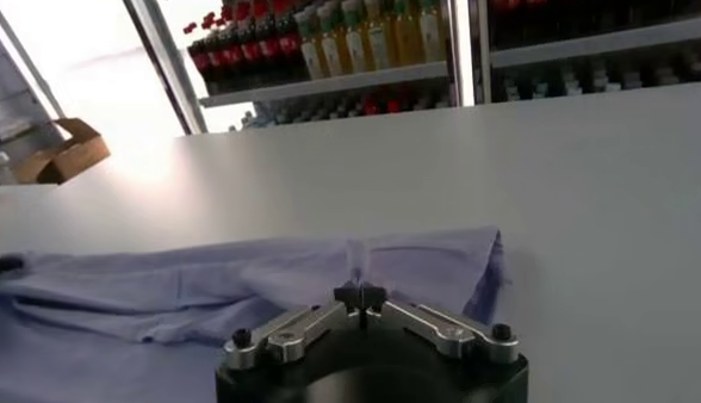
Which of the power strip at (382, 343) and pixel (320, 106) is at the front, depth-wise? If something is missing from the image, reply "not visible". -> not visible
